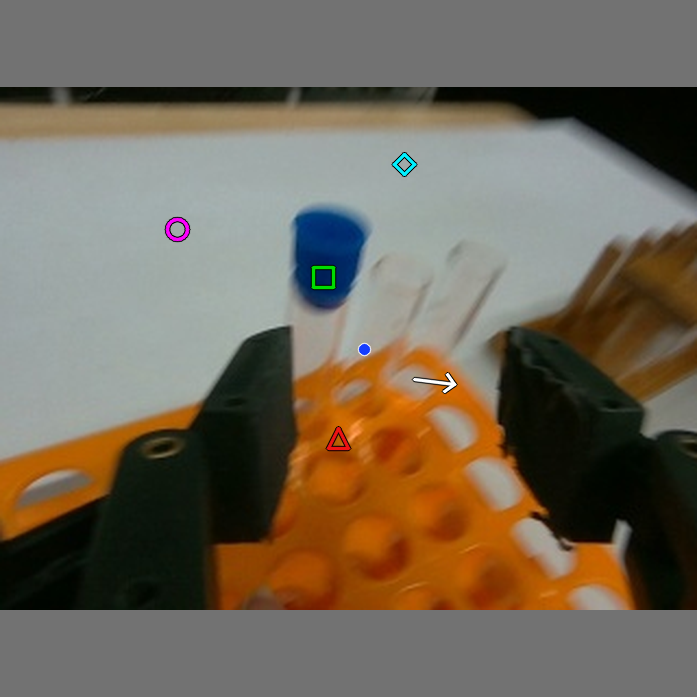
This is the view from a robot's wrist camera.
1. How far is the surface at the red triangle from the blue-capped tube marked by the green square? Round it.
about 0.06 metres
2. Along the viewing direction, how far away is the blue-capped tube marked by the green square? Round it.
about 0.10 metres
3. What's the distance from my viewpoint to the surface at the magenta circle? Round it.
about 0.28 metres
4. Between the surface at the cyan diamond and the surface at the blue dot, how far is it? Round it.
about 0.32 metres
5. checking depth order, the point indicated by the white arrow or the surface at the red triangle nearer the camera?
the surface at the red triangle
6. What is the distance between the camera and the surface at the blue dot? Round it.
about 0.14 metres
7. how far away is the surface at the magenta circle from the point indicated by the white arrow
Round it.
about 0.19 metres
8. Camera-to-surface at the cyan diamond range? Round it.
about 0.41 metres
